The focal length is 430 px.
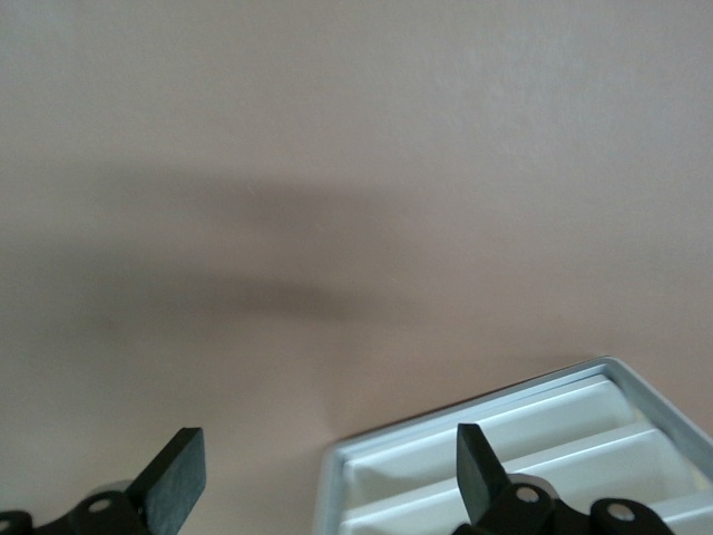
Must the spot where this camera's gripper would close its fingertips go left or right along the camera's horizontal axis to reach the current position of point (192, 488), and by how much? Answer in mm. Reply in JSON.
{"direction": "left", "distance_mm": 44}

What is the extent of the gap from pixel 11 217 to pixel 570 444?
1.624 feet

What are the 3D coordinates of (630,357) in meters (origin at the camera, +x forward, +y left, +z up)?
(0.390, -0.246, -0.077)

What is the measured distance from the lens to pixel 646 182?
340mm

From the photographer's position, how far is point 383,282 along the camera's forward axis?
1.230 ft

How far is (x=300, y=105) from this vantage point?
331 millimetres

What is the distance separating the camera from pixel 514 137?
33.3cm

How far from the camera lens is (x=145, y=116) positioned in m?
0.337

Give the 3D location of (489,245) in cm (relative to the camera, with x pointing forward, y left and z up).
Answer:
(36.1, -10.9, 2.2)

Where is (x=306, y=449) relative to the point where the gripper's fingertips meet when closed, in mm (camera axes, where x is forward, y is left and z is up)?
(272, 43, -117)

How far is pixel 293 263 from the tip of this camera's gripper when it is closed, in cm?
22.4

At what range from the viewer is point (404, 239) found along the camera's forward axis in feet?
1.187

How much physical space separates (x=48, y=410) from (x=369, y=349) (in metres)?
0.332

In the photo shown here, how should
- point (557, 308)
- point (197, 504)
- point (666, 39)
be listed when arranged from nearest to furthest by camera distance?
point (666, 39)
point (557, 308)
point (197, 504)

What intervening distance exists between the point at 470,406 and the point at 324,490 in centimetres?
15.1

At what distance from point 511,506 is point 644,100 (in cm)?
33.8

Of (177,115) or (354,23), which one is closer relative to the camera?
(354,23)

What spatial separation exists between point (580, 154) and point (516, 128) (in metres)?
0.056

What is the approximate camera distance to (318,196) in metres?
0.353

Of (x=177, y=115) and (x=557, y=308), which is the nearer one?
(x=177, y=115)

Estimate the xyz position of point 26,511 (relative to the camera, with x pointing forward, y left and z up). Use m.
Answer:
(0.477, 0.370, -0.265)

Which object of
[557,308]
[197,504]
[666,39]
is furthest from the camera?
[197,504]

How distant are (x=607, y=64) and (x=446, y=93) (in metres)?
0.118

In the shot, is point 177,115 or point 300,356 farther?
point 300,356

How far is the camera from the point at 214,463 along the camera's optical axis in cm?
44.6

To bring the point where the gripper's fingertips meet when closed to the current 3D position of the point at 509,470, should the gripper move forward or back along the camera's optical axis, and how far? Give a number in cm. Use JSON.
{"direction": "forward", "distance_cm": 15.9}

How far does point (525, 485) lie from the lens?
10.8cm
